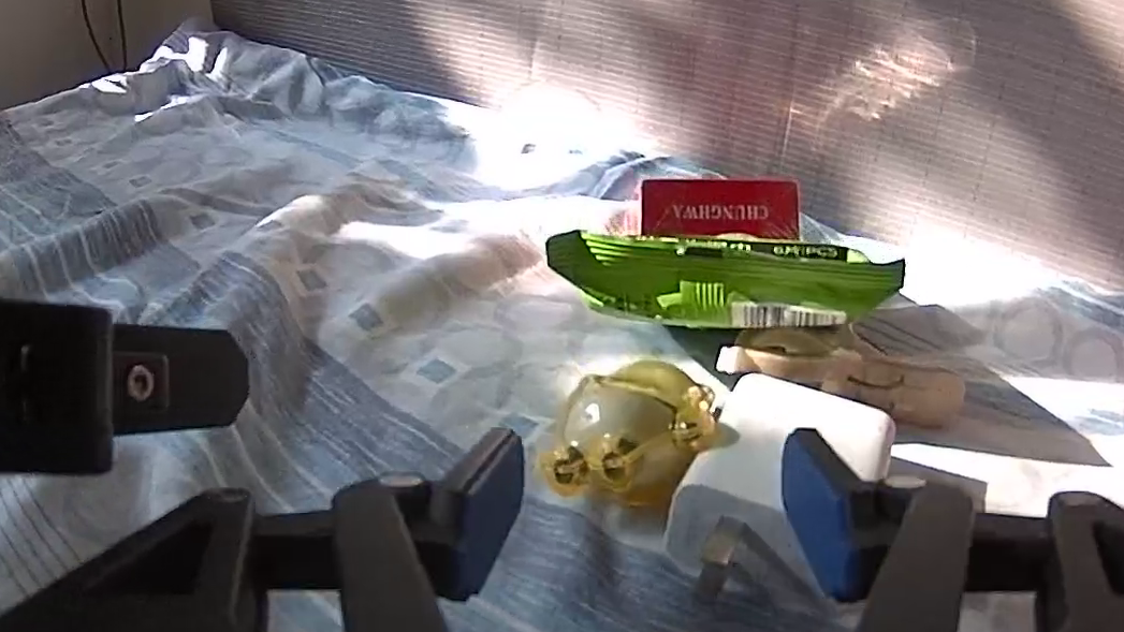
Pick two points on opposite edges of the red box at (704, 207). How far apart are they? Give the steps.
True size ≈ 5.6 cm
Endpoints: (638, 206), (799, 210)
Size in pixels = sqrt((799 - 638)^2 + (210 - 206)^2) = 161 px
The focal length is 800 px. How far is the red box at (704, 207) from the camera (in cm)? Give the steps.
Distance = focal length * true size / size in pixels = 800 * 5.6 / 161 = 27.8 cm
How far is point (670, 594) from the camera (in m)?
0.18
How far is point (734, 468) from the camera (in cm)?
18.5
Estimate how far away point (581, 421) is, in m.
0.20
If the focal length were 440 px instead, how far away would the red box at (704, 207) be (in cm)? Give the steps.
Distance = focal length * true size / size in pixels = 440 * 5.6 / 161 = 15.3 cm
